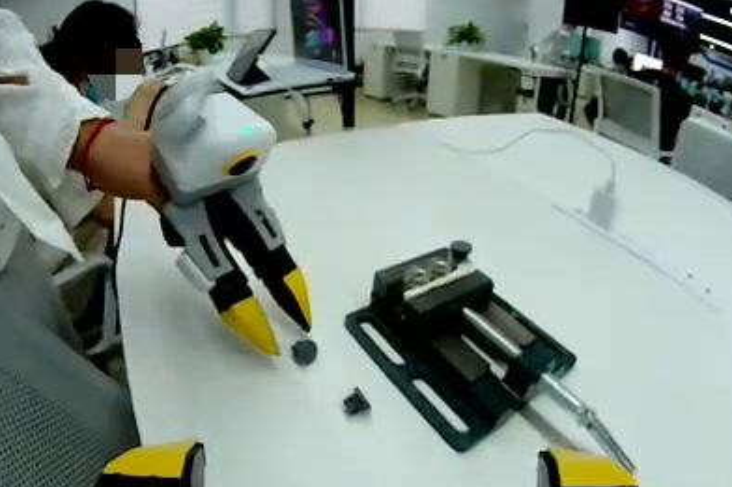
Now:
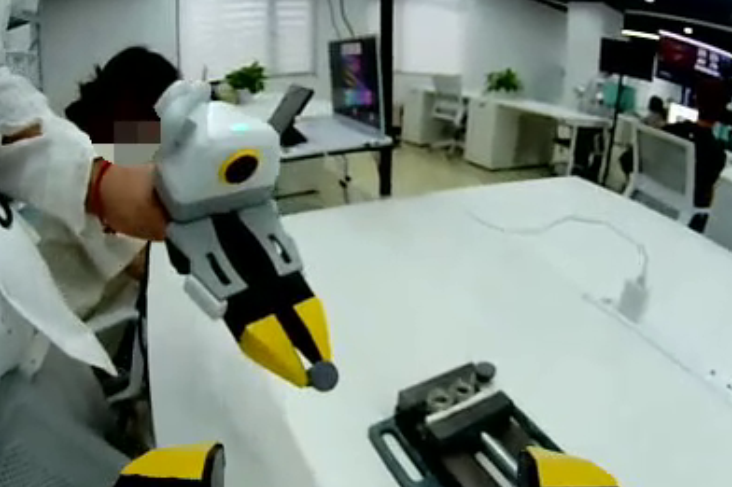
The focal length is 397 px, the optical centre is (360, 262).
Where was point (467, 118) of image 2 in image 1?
[429, 70]
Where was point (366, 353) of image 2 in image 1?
[338, 254]
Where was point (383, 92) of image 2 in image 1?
[345, 34]
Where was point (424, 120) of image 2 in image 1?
[386, 74]
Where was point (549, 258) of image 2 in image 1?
[516, 175]
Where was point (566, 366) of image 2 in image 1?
[541, 262]
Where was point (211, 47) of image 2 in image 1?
[170, 9]
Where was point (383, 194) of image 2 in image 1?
[347, 127]
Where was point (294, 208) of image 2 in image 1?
hidden
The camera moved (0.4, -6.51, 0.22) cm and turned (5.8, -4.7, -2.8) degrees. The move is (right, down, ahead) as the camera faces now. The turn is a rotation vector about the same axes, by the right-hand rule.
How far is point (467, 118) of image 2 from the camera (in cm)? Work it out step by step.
Match in image 1: (429, 70)
Lens distortion: too large to triangulate
Depth by eye ~ 394.5 cm
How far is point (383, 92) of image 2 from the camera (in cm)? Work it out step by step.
Match in image 1: (345, 34)
Lens distortion: too large to triangulate
Depth by eye ~ 84.5 cm
